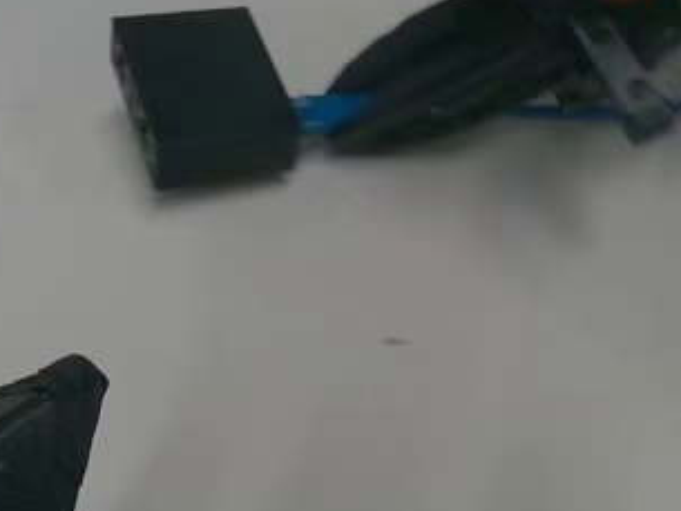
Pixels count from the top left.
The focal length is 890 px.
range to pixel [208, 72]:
27.9 cm
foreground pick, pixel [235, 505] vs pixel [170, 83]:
pixel [235, 505]
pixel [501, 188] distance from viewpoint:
27.1 cm
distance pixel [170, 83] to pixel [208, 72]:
1.3 cm
